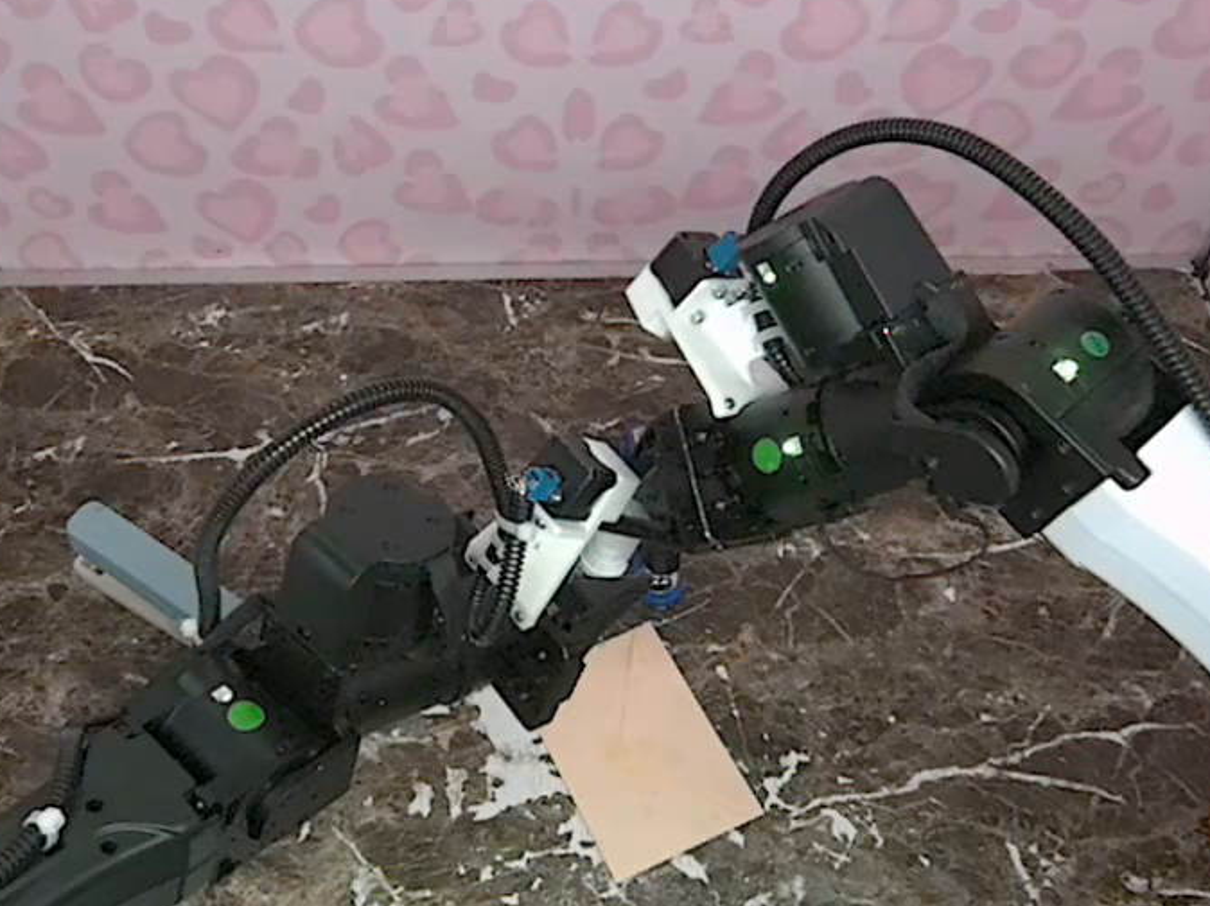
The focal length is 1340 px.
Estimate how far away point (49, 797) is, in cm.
51.4
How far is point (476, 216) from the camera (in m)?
1.224
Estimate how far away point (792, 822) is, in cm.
90.5
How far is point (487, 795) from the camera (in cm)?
91.7
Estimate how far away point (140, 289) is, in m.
1.235
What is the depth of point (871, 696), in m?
0.966
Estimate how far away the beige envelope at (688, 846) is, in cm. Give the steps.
Physical span ≈ 11.0 cm
Edges: (614, 879), (763, 813)
Apparent span = √((763 - 614)² + (879 - 813)²) = 163 px
Distance = focal length · physical span / apparent span = 1340 · 11.0 / 163 = 90.4 cm
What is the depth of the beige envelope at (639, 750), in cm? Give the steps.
Physical span ≈ 10.8 cm
Edges: (570, 785), (708, 716)
Apparent span = √((708 - 570)² + (785 - 716)²) = 154 px
Distance = focal length · physical span / apparent span = 1340 · 10.8 / 154 = 94.0 cm
